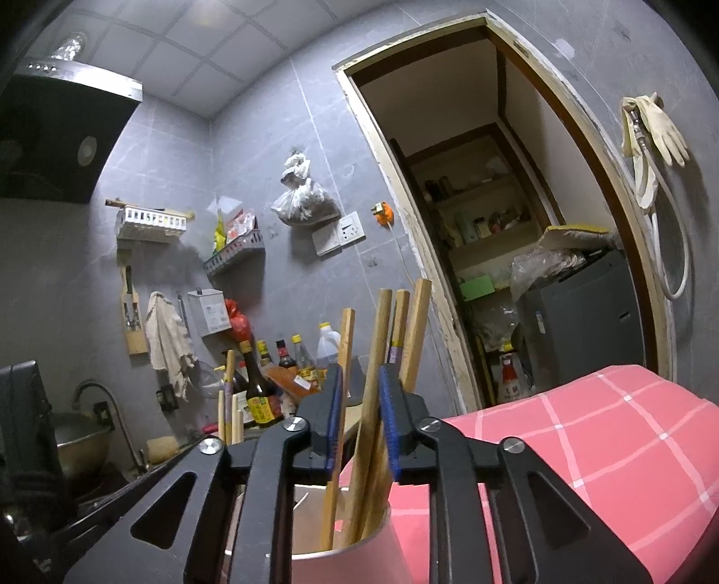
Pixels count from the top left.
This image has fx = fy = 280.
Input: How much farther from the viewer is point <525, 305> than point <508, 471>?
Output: around 1.109 metres
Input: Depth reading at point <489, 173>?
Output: around 1.787 metres
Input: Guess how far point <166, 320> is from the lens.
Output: around 0.734 metres
